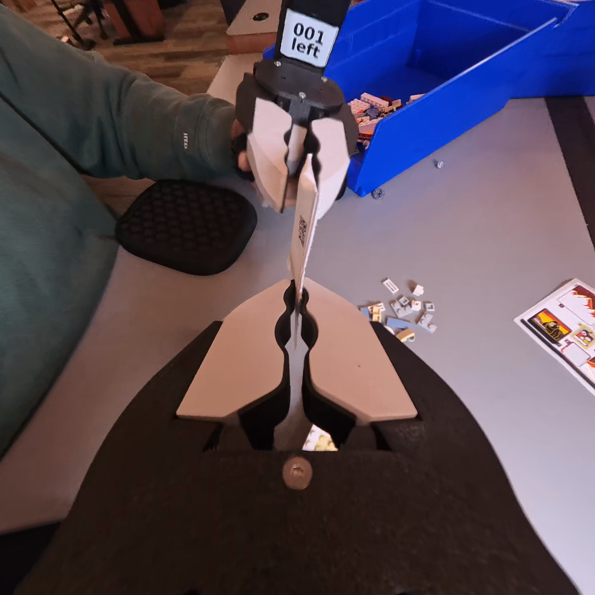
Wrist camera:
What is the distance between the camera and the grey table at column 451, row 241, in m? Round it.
0.28
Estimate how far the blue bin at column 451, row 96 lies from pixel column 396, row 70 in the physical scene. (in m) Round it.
0.25
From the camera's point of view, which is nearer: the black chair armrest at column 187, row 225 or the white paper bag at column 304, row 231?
white paper bag
